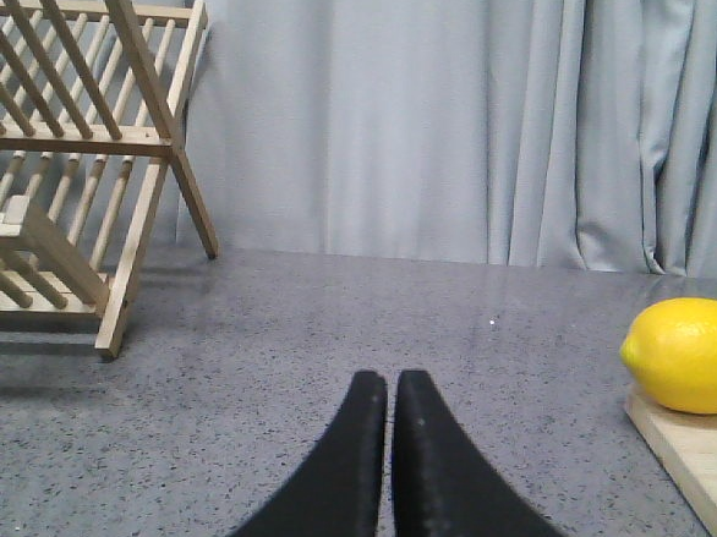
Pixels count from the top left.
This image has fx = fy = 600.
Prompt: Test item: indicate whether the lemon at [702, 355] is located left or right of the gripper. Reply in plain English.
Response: Should be right.

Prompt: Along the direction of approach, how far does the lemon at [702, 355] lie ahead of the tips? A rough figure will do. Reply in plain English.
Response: The lemon at [702, 355] is 7 in ahead.

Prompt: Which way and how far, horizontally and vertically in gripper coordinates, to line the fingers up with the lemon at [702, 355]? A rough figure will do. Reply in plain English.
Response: Move the gripper 7 in to the right and 4 in down.

